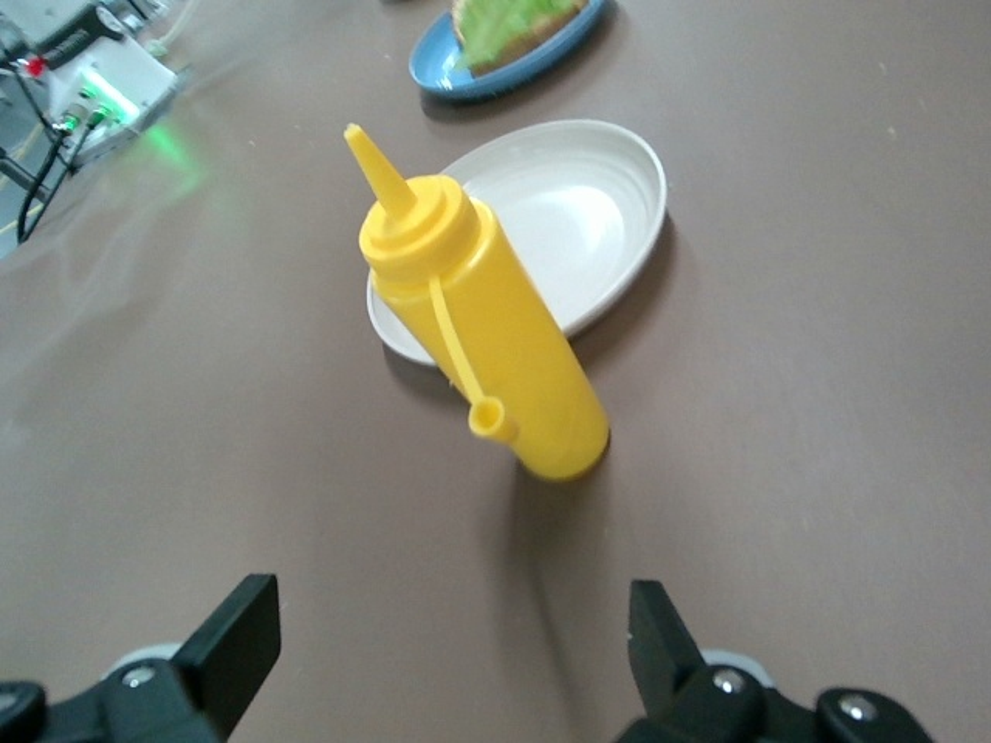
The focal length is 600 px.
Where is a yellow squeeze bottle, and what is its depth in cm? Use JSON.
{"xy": [449, 274], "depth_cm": 18.1}
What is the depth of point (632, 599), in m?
0.14
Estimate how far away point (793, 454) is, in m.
0.25
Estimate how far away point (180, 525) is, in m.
0.39
